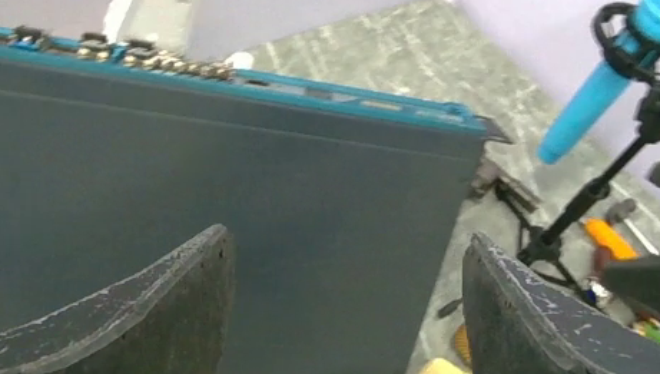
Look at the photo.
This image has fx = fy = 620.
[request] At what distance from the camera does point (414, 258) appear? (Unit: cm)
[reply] 39.4 cm
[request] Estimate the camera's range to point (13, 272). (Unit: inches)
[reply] 14.3 in
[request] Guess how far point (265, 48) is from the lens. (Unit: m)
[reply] 0.786 m
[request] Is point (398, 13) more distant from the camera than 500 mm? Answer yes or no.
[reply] yes
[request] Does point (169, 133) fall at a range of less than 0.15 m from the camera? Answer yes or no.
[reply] no
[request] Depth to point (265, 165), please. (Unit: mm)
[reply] 351 mm
